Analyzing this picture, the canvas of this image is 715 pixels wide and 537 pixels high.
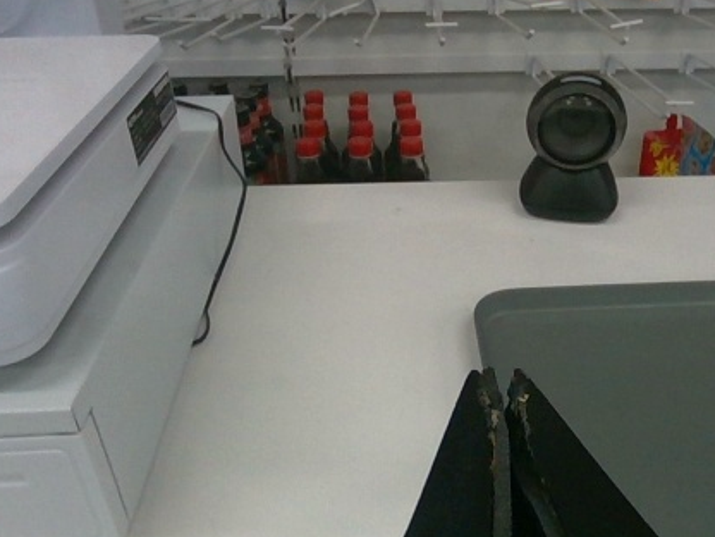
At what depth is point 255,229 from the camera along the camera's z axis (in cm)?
66.6

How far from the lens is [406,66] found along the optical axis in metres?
1.10

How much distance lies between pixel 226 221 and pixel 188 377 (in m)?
0.17

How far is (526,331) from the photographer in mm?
507

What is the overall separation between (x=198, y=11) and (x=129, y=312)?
79.7cm

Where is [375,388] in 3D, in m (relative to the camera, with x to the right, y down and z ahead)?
(0.013, 0.080, 0.475)

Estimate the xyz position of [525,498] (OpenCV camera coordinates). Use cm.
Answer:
(2.0, 2.7, 8.1)

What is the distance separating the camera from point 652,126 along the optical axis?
44.82 inches

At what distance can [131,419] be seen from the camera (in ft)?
1.26

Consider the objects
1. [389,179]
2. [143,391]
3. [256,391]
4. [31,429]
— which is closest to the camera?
[31,429]

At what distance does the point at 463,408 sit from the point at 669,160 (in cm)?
116.3

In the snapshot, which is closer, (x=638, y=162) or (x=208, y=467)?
(x=208, y=467)

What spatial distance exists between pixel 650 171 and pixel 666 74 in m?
0.16

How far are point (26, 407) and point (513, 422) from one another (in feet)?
0.94

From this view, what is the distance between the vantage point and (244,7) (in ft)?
3.46

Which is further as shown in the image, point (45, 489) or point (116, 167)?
point (116, 167)

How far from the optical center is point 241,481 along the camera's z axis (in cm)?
41.4

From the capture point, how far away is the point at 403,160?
0.90 meters

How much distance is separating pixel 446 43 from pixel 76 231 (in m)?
0.85

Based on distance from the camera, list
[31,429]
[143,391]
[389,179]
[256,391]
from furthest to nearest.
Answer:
[389,179]
[256,391]
[143,391]
[31,429]

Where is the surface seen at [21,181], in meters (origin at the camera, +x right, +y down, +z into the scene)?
(-0.143, -0.038, 0.312)

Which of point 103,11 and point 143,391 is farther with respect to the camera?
point 103,11

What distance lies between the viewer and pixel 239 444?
43.8 cm
